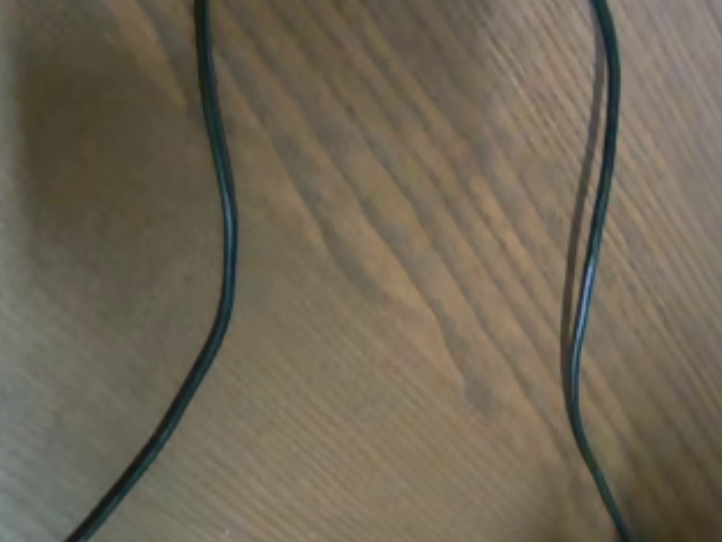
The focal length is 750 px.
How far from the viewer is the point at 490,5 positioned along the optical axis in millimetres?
296

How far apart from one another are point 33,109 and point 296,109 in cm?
8.8

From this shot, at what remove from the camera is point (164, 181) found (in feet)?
0.792

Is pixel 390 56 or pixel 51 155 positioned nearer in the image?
pixel 51 155

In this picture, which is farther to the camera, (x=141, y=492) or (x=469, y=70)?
(x=469, y=70)

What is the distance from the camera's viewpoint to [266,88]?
10.04 inches

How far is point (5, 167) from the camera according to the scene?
0.707 ft

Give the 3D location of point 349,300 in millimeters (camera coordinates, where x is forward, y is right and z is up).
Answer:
(283, -5, -11)

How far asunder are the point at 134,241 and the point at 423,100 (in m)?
0.118

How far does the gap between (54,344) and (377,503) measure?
14.7 centimetres

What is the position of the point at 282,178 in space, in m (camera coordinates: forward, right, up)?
(0.262, -0.028, 0.032)

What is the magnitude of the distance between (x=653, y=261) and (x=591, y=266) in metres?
0.037

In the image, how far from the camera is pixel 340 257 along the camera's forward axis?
278 millimetres

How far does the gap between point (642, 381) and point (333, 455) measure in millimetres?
160

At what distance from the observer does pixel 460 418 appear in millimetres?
318

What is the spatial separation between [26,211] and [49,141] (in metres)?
0.022

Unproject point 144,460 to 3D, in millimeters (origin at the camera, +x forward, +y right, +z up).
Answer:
(250, -75, -66)

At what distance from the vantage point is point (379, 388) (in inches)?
11.64

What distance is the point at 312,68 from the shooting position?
263 millimetres

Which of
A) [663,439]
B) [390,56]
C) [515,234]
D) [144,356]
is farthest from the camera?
[663,439]

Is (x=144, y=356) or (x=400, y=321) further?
(x=400, y=321)

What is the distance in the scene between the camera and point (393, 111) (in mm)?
281

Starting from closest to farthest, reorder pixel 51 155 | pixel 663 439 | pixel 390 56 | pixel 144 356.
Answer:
pixel 51 155
pixel 144 356
pixel 390 56
pixel 663 439
